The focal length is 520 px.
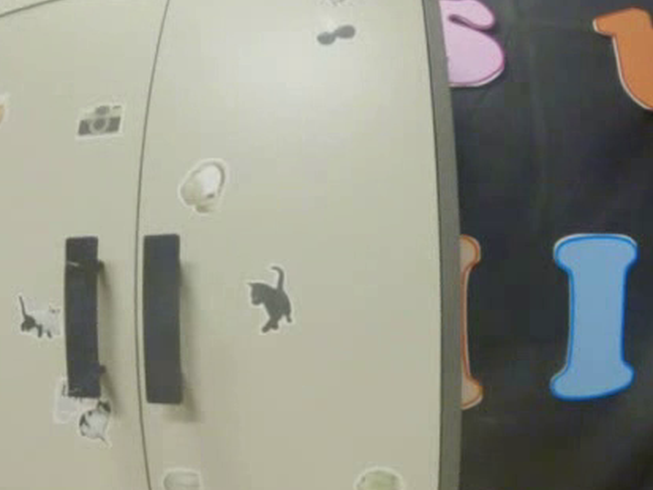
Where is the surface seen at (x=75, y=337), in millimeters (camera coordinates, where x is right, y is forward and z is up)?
(-203, 366, -78)

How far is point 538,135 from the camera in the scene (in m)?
0.801

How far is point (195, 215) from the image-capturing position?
414mm

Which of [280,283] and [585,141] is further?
[585,141]

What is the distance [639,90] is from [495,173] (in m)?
0.361

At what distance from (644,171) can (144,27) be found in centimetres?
81.4

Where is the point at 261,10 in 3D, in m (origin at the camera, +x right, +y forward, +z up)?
(-0.065, 0.447, 0.263)

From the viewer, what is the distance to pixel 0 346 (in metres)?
0.406

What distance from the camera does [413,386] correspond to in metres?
0.386

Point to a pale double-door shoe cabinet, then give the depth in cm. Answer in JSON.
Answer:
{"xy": [290, 250], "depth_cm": 40.7}

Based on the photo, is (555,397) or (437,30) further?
(555,397)

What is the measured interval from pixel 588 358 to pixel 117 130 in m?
0.789

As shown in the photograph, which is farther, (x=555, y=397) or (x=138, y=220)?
(x=555, y=397)

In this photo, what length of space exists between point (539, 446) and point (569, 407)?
96mm

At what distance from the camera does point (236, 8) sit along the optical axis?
1.470 feet

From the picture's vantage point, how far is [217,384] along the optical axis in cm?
39.5

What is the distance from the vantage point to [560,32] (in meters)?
0.814

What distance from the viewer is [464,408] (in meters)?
0.780
